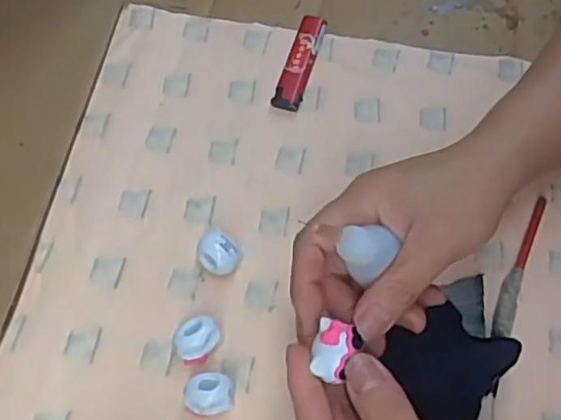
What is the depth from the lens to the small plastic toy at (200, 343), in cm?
35.3
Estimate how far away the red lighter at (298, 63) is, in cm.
45.2
